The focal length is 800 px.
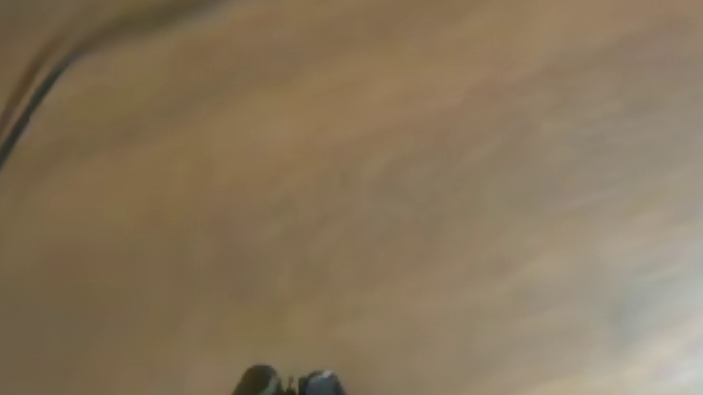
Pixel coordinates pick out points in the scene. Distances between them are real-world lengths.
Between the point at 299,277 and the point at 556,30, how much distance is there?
0.515ft

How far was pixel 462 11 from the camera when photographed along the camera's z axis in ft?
1.170

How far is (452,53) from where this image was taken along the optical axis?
357mm

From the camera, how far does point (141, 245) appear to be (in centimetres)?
36.8

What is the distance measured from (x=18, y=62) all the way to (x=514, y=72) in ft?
0.771

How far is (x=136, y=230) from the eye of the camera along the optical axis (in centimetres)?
36.8

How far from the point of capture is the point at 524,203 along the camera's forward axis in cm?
35.2

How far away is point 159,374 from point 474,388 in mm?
139

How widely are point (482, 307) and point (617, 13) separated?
140mm

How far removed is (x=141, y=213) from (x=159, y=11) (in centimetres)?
9.6

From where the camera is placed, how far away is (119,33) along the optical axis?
14.65 inches

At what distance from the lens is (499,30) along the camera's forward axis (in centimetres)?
35.5

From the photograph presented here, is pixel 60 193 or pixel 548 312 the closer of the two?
pixel 548 312

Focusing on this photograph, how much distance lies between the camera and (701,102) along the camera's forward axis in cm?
34.6

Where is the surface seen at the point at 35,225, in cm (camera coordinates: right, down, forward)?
(-15.0, 1.3, 37.3)

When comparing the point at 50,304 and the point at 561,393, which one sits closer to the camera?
the point at 561,393

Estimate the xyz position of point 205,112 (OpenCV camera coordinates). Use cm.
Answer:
(-6.8, -4.0, 36.7)

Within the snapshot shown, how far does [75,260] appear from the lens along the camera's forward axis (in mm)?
371

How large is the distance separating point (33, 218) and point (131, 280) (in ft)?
0.188

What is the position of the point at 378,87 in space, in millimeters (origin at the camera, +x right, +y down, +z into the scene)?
(12, -50, 359)
